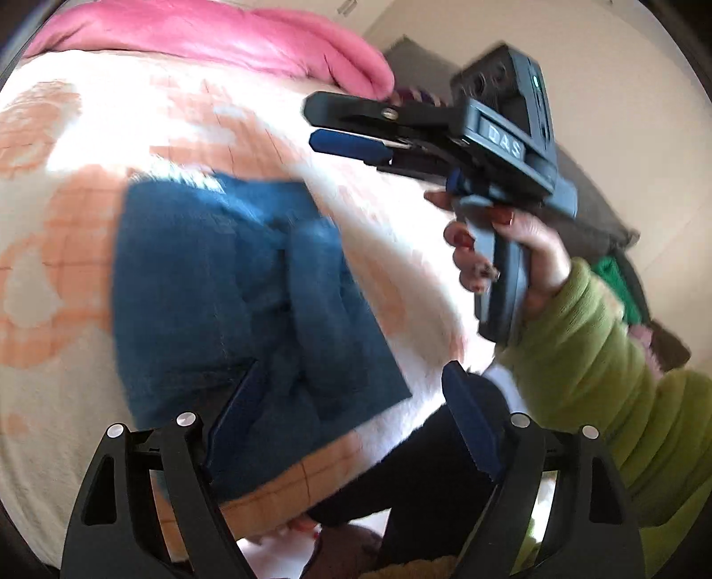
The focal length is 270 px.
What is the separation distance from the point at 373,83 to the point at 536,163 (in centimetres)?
132.6

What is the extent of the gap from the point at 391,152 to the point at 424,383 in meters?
0.200

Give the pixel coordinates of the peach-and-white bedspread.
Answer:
(67, 214)

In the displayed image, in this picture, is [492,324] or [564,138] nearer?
[492,324]

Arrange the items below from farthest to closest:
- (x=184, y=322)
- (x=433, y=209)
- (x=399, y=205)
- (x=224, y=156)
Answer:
1. (x=433, y=209)
2. (x=399, y=205)
3. (x=224, y=156)
4. (x=184, y=322)

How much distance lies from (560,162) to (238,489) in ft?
5.711

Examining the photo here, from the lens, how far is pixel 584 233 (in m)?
0.993

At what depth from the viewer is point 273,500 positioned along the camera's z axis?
115 millimetres

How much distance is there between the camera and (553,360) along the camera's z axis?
0.176m

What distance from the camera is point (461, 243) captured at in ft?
0.561

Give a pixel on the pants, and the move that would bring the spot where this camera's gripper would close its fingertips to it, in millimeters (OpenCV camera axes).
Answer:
[249, 303], offset (-63, -28, 29)

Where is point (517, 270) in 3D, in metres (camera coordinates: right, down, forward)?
(0.117, -0.016, 0.170)

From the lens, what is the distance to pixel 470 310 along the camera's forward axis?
1.232 ft

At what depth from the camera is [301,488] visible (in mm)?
128

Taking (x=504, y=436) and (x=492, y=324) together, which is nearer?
(x=504, y=436)

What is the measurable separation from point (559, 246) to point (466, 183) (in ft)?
0.279

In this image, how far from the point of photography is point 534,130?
120 millimetres

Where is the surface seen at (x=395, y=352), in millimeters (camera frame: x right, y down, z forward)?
(37, 52, 233)

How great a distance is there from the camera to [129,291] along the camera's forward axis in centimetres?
11.2
